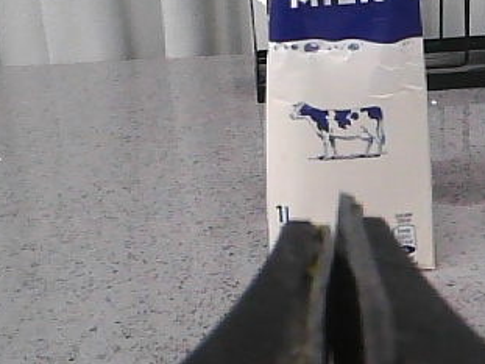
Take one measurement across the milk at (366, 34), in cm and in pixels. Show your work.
True span ≈ 6.2 cm
Edge pixels: (268, 38), (421, 33)
Span in pixels = √((421 - 268)² + (38 - 33)²) = 153 px
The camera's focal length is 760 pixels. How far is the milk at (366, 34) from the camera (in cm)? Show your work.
Depth = focal length × true span / span in pixels = 760 × 6.2 / 153 = 30.8 cm
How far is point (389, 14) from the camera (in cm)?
30.6
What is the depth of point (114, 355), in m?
0.300
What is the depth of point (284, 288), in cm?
8.9
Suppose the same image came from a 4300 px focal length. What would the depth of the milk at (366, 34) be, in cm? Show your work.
Depth = focal length × true span / span in pixels = 4300 × 6.2 / 153 = 174.2 cm
